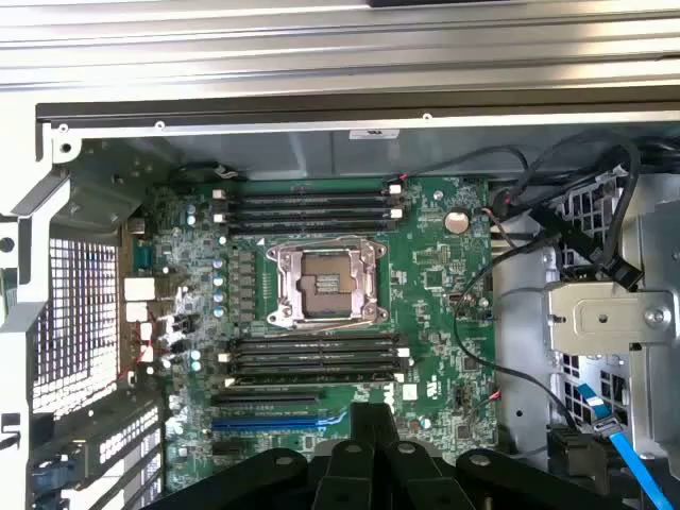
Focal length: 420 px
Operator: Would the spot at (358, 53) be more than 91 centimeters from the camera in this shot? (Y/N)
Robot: N.
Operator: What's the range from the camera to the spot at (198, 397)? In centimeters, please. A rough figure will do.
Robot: Approximately 36 centimeters.
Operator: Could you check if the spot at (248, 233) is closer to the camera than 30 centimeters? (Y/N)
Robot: N.
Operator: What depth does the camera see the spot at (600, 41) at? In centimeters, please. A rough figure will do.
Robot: Approximately 39 centimeters.
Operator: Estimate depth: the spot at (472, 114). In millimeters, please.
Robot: Approximately 213 millimeters.
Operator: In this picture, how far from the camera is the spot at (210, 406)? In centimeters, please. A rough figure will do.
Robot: Approximately 35 centimeters.
